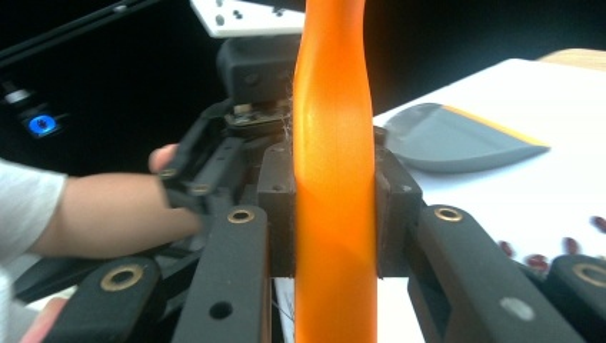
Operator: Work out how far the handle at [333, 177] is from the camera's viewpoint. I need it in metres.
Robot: 0.078 metres.
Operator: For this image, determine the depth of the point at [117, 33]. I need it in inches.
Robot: 33.7 inches.
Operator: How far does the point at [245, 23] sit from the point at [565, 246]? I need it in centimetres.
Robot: 29.0 centimetres.
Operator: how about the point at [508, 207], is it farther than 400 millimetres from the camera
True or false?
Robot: False.
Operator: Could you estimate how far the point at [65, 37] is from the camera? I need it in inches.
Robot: 33.0 inches.
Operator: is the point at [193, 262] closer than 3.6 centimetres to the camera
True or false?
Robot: False.
